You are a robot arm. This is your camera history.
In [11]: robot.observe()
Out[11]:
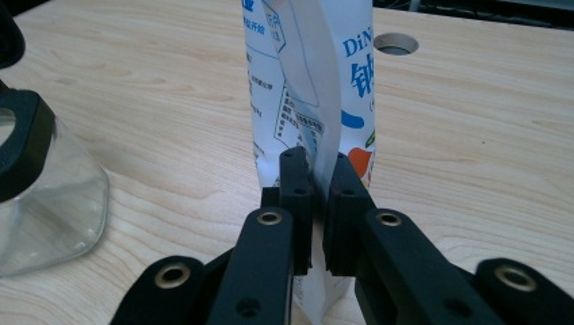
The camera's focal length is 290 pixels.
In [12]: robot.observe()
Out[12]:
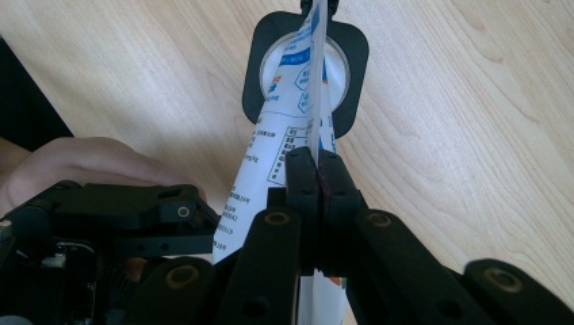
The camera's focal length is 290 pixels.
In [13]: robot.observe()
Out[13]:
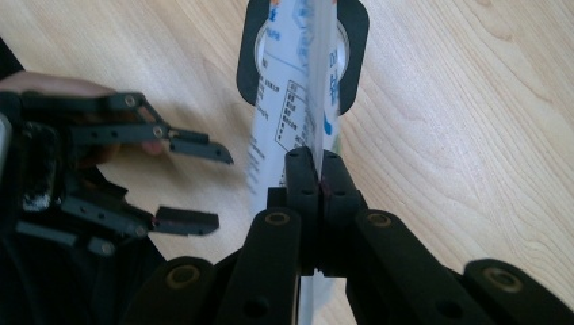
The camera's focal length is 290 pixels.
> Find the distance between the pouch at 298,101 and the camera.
I'd say 5 inches.
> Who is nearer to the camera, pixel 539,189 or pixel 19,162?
That's pixel 19,162.
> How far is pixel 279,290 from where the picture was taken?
It's roughly 2 inches from the lens.
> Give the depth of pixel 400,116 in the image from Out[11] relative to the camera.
It's roughly 10 inches from the lens.
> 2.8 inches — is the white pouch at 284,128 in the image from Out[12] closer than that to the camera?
no
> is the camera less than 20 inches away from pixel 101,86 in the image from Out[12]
yes
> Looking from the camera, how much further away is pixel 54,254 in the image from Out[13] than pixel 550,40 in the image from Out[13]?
2 inches.
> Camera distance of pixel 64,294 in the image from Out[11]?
It's roughly 7 inches from the lens.
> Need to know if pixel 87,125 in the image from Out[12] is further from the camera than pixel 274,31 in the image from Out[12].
yes
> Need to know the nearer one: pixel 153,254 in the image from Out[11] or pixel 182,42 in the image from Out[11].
The nearer one is pixel 153,254 in the image from Out[11].
